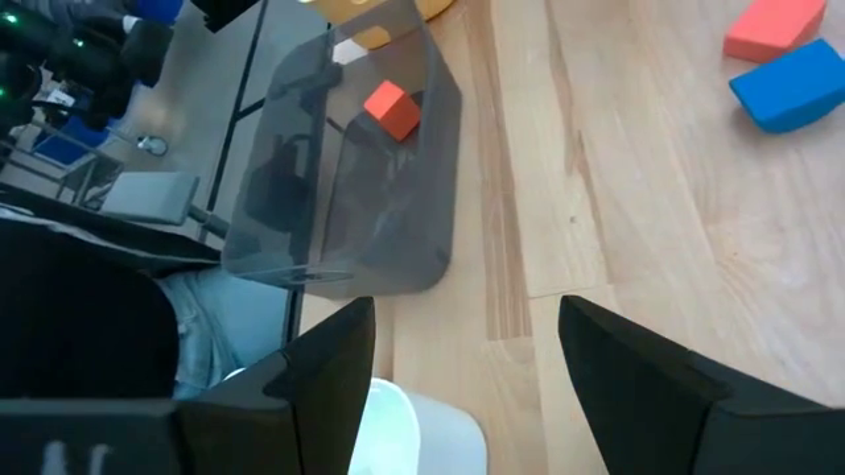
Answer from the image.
Prompt: Would the claim 'the red block at [391, 106] sits to the left of the blue block at [790, 91] from the camera's view' be accurate? Format: JSON
Response: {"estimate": "yes"}

Prompt: Suppose a robot drags the blue block at [790, 91] a little to the left. Relative to the image, is that toward the centre or away from the centre? Format: JSON
Response: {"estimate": "toward the centre"}

